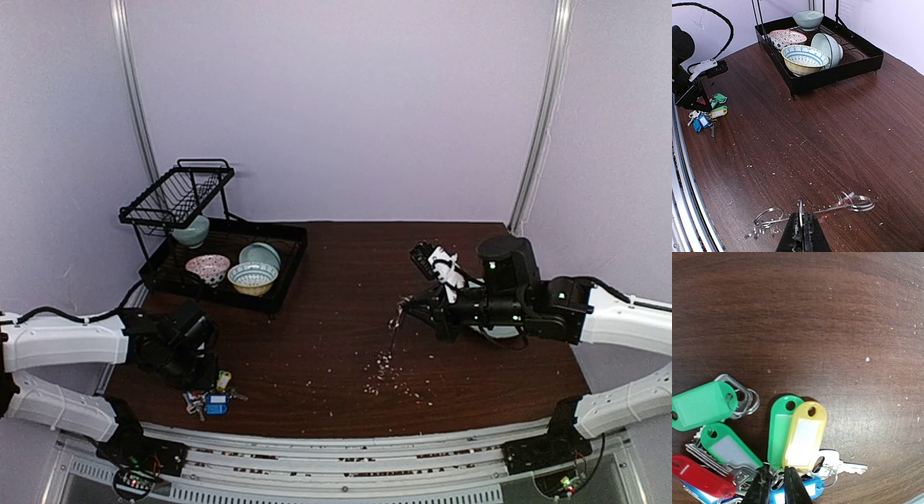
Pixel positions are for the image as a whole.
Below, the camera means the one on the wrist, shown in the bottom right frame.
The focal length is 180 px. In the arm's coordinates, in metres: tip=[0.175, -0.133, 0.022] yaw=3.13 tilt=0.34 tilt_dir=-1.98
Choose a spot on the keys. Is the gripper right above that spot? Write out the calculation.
Keys: pixel (778, 441)
Spot straight below the gripper: (775, 464)
Gap right in the picture ≈ 0.002 m
Gap up in the picture ≈ 0.017 m
Picture right, in the arm's axes = (cos(yaw), sin(yaw)) = (cos(3.13), sin(3.13)) = (-1.000, 0.012)
Picture up, in the arm's axes = (-sin(yaw), cos(yaw)) = (-0.012, -1.000)
Move = gap right × picture right + gap up × picture up = 0.002 × (-1.000, 0.012) + 0.017 × (-0.012, -1.000) = (-0.002, -0.017) m
Target = tip + move = (0.175, -0.133) + (-0.002, -0.017) = (0.173, -0.150) m
Length of the move = √((-0.002)² + (-0.017)²) = 0.017 m
Lined up (within 0.02 m)? 0.017 < 0.02, so yes
